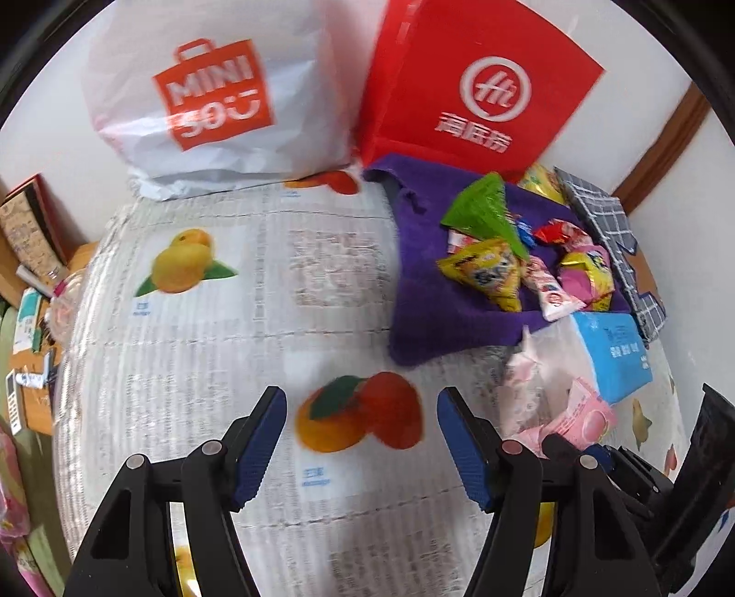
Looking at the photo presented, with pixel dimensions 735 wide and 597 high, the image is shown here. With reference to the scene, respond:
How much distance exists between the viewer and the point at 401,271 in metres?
0.200

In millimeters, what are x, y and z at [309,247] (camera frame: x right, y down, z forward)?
(-44, -59, 225)

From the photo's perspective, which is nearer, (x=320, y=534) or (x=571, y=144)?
(x=320, y=534)

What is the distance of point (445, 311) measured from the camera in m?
0.175

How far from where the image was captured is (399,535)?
0.442 feet

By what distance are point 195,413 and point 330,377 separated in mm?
91

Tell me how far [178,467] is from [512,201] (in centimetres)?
43.0

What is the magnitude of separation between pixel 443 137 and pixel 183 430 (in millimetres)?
364

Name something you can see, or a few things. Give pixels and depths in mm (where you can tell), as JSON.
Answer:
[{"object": "red bag", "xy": [478, 92], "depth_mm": 208}, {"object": "pink packet", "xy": [584, 418], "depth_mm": 146}, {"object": "white Miniso bag", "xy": [212, 92]}]

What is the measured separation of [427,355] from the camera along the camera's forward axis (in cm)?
19.3

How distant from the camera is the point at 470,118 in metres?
0.240

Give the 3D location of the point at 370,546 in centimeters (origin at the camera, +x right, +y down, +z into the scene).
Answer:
(0.4, 13.6, 12.8)

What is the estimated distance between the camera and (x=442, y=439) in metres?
0.172

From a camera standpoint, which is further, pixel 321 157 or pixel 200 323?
pixel 321 157

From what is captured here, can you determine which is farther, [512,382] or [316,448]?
[512,382]

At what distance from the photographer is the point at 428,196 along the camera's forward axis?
29.6 centimetres

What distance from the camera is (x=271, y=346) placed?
177mm
